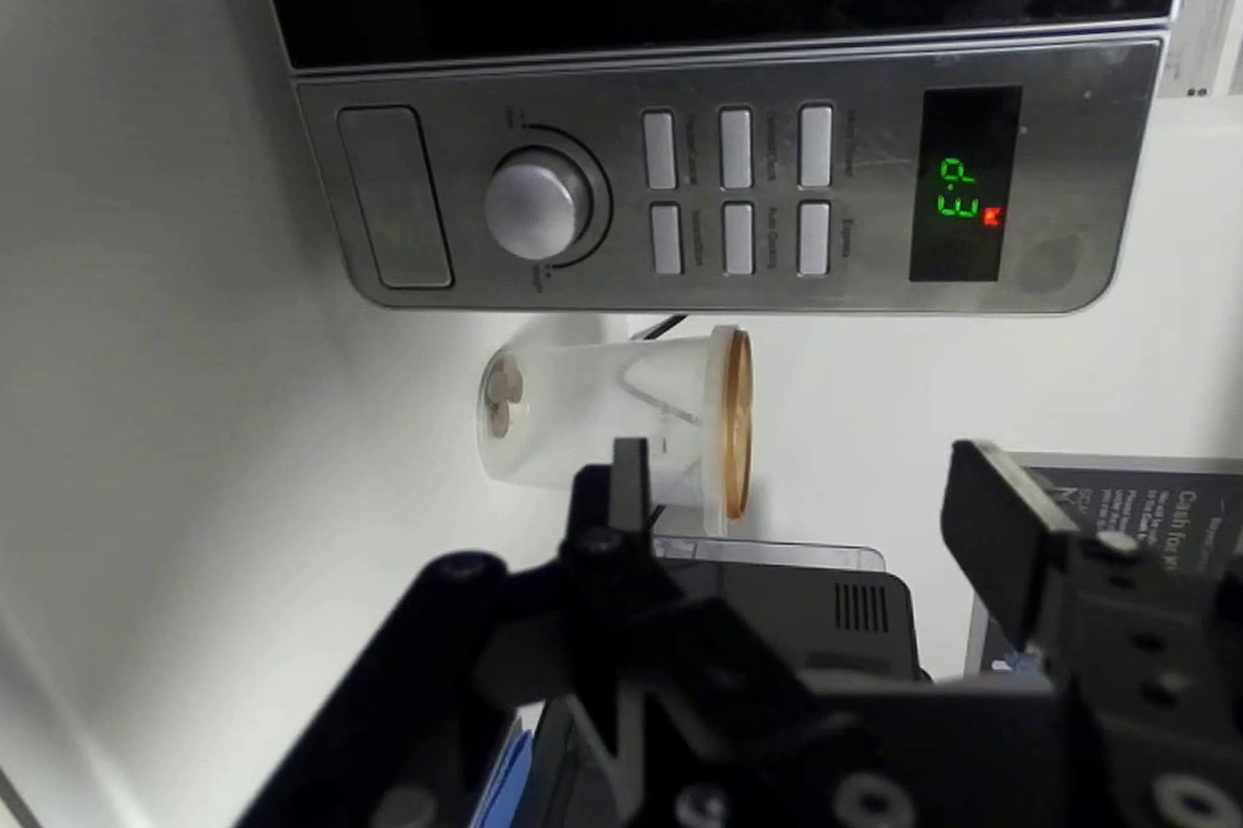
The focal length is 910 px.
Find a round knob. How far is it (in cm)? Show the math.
Location: (539, 203)
Edges: (500, 164), (572, 244)
Span in the image = sqrt((572 - 500)**2 + (244 - 164)**2) = 108 px
True span ~ 3.1 cm
Distance from the camera = focal length * true span / span in the image = 910 * 3.1 / 108 = 26.1 cm
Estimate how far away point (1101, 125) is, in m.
0.23
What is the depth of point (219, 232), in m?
0.28
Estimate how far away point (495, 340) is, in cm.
47.9
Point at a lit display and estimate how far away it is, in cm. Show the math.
Location: (963, 185)
Edges: (956, 281), (973, 87)
Span in the image = sqrt((973 - 956)**2 + (281 - 87)**2) = 195 px
True span ~ 5.3 cm
Distance from the camera = focal length * true span / span in the image = 910 * 5.3 / 195 = 24.7 cm
